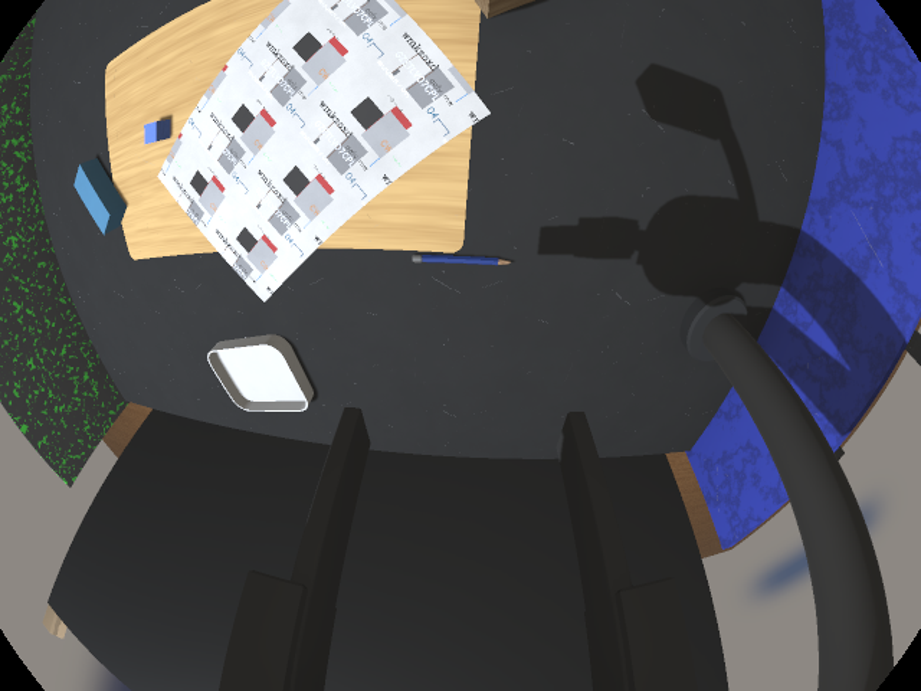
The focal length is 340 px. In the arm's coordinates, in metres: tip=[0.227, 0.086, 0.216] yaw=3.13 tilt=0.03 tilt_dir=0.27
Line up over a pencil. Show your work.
Pencil: at (459, 259)
Going straight down, the gripper lands at: (472, 249)
Gap right in the image ≈ -0.011 m
Gap up in the image ≈ -0.008 m
Image right, in the arm's axes = (cos(yaw), sin(yaw)) = (cos(3.13), sin(3.13)) = (-1.000, 0.012)
Image up, in the arm's axes = (-sin(yaw), cos(yaw)) = (-0.012, -1.000)
Move = gap right * image right + gap up * image up = -0.011 * (-1.000, 0.012) + (-0.008) * (-0.012, -1.000) = (0.011, 0.008) m
Target = tip + move = (0.227, 0.086) + (0.011, 0.008) = (0.238, 0.094) m
Distance to move = sqrt(0.011^2 + 0.008^2) = 0.014 m
Lined up to begin with (within 0.02 m)? 0.014 < 0.02, so yes
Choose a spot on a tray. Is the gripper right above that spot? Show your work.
Tray: at (261, 373)
Going straight down, the gripper lands at: (472, 249)
Gap right in the image ≈ -0.272 m
Gap up in the image ≈ -0.162 m
Image right, in the arm's axes = (cos(yaw), sin(yaw)) = (cos(3.13), sin(3.13)) = (-1.000, 0.012)
Image up, in the arm's axes = (-sin(yaw), cos(yaw)) = (-0.012, -1.000)
Move = gap right * image right + gap up * image up = -0.272 * (-1.000, 0.012) + (-0.162) * (-0.012, -1.000) = (0.274, 0.159) m
Target = tip + move = (0.227, 0.086) + (0.274, 0.159) = (0.501, 0.245) m
Distance to move = sqrt(0.274^2 + 0.159^2) = 0.317 m
Lined up (within 0.02 m)? 0.317 >= 0.02, so no
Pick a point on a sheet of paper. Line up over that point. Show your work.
Sheet of paper: at (311, 130)
Going straight down, the gripper lands at: (472, 249)
Gap right in the image ≈ -0.139 m
Gap up in the image ≈ 0.114 m
Image right, in the arm's axes = (cos(yaw), sin(yaw)) = (cos(3.13), sin(3.13)) = (-1.000, 0.012)
Image up, in the arm's axes = (-sin(yaw), cos(yaw)) = (-0.012, -1.000)
Move = gap right * image right + gap up * image up = -0.139 * (-1.000, 0.012) + 0.114 * (-0.012, -1.000) = (0.138, -0.116) m
Target = tip + move = (0.227, 0.086) + (0.138, -0.116) = (0.365, -0.030) m
Distance to move = sqrt(0.138^2 + (-0.116)^2) = 0.180 m
Lined up to begin with (within 0.02 m)? 0.180 >= 0.02, so no
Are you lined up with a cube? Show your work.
Cube: at (157, 131)
Going straight down, the gripper lands at: (472, 249)
Gap right in the image ≈ -0.317 m
Gap up in the image ≈ 0.159 m
Image right, in the arm's axes = (cos(yaw), sin(yaw)) = (cos(3.13), sin(3.13)) = (-1.000, 0.012)
Image up, in the arm's axes = (-sin(yaw), cos(yaw)) = (-0.012, -1.000)
Move = gap right * image right + gap up * image up = -0.317 * (-1.000, 0.012) + 0.159 * (-0.012, -1.000) = (0.315, -0.163) m
Target = tip + move = (0.227, 0.086) + (0.315, -0.163) = (0.542, -0.077) m
Distance to move = sqrt(0.315^2 + (-0.163)^2) = 0.355 m
Lined up (within 0.02 m)? 0.355 >= 0.02, so no
